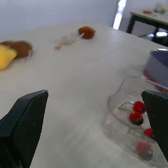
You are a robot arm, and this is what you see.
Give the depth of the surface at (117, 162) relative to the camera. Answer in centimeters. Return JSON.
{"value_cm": 23.3}
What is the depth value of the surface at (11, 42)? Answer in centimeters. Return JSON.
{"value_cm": 44.1}
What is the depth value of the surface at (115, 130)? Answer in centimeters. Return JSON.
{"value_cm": 27.9}
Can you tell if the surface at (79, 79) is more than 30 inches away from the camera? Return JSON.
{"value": false}
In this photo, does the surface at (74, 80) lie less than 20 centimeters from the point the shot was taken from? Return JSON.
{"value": false}
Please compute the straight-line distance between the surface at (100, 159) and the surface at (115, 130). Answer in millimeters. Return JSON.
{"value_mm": 69}
